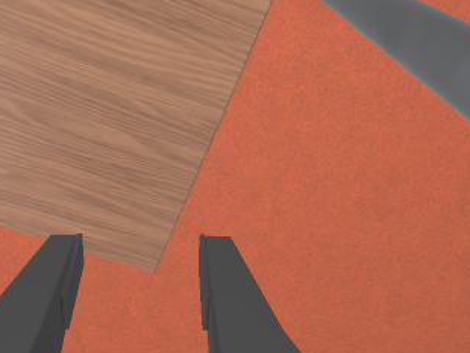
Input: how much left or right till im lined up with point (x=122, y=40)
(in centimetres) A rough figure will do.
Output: 3 cm left
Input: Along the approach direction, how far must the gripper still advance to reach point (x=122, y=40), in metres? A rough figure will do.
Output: 0.31 m
